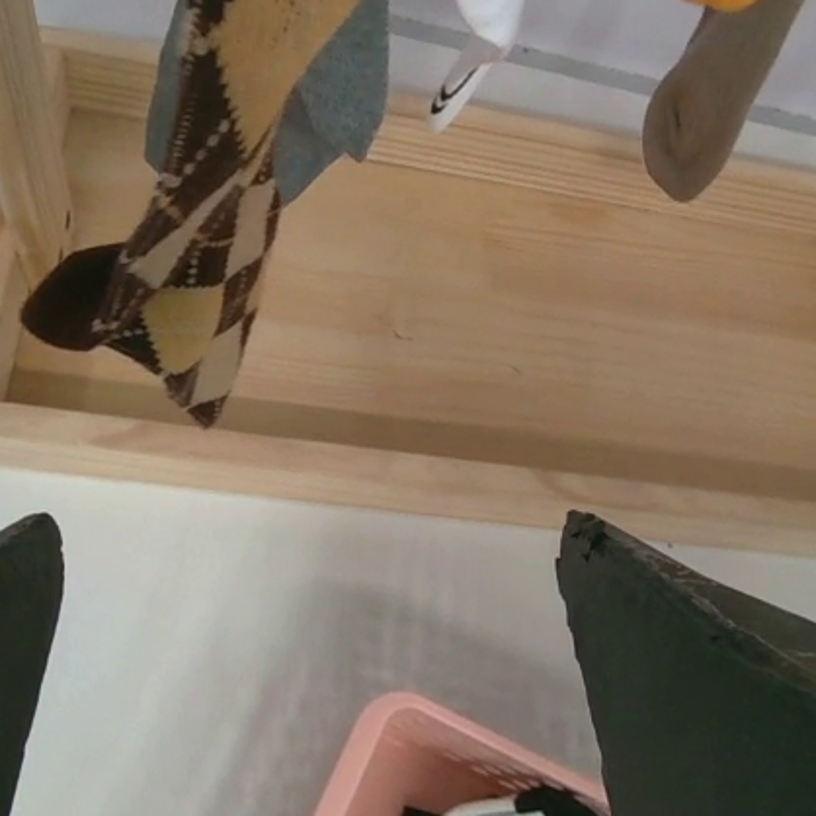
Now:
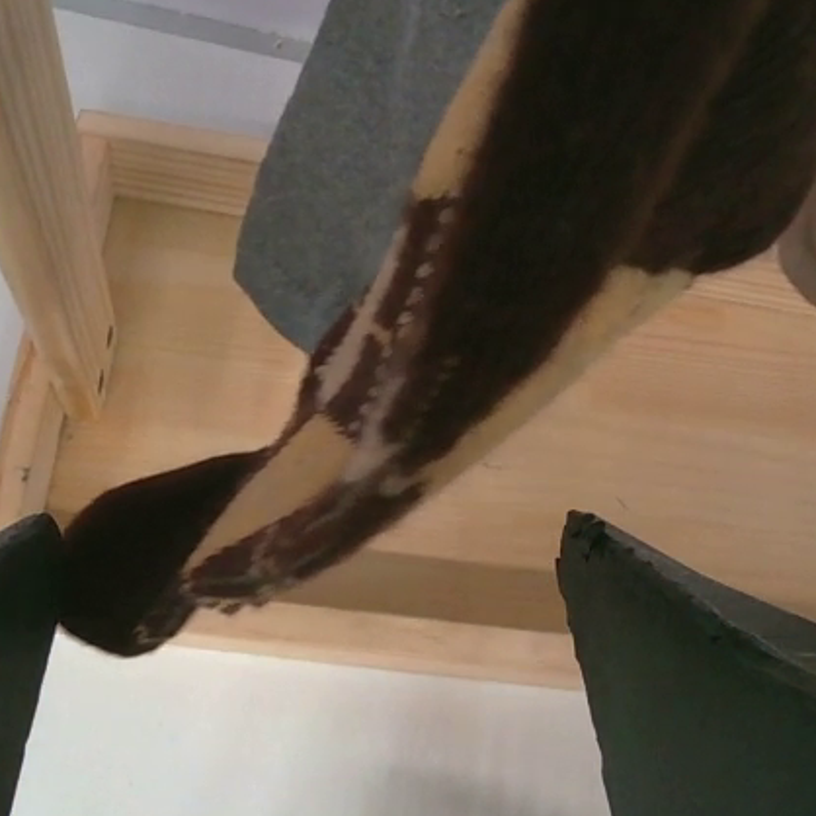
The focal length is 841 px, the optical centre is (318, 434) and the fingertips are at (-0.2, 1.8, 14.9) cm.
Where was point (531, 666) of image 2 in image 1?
[428, 484]
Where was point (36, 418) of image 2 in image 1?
[4, 282]
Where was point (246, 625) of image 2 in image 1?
[190, 447]
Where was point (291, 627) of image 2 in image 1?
[227, 449]
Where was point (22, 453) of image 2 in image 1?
out of view
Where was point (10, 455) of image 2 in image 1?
out of view
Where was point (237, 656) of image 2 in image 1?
[182, 489]
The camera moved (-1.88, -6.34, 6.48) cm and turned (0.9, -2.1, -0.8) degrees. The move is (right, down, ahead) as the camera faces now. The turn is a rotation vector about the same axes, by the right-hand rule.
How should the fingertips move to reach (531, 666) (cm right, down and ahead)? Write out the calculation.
Match in image 1: (428, 484)
Lens distortion: small
With the camera's turn undone = (428, 484) rotated by (-0.9, 2.1, 0.8) degrees = (459, 499)
Parallax in y = 499 - 666 = -167 px
Pixels from centre = 499 - 434 = 65 px
Depth = (focal length × move down - pixels from centre × move ahead) / parallax = (841 × (-6.34) - 65 × 6.48) / (-167) = (-5331.94 - 421.2) / (-167) = -5753.14 / (-167) = 34.4 cm
Right of the camera = (x - centre x) × depth / focal length = (531 - 318) × 34.4 / 841 = 8.7 cm
Down from the camera = (y - centre y) × depth / focal length = (666 - 434) × 34.4 / 841 = 9.5 cm
Offset = (right, down, depth) - fingertips = (8.7, 9.5, 34.4) - (-0.2, 1.8, 14.9) = (8.9, 7.7, 19.5) cm
Between the fingers? no
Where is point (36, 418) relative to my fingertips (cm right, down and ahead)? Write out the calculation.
Match in image 1: (4, 282)
Lens distortion: small
With the camera's turn undone = (4, 282) rotated by (-0.9, 2.1, 0.8) degrees = (41, 293)
Parallax in y = 293 - 418 = -125 px
Pixels from centre = 293 - 434 = -141 px
Depth = (focal length × move down - pixels from centre × move ahead) / parallax = (841 × (-6.34) - (-141) × 6.48) / (-125) = (-5331.94 - (-913.68)) / (-125) = -4418.26 / (-125) = 35.3 cm
Right of the camera = (x - centre x) × depth / focal length = (36 - 318) × 35.3 / 841 = -11.8 cm
Down from the camera = (y - centre y) × depth / focal length = (418 - 434) × 35.3 / 841 = -0.7 cm
Offset = (right, down, depth) - fingertips = (-11.8, -0.7, 35.3) - (-0.2, 1.8, 14.9) = (-11.6, -2.5, 20.4) cm
Between the fingers? no
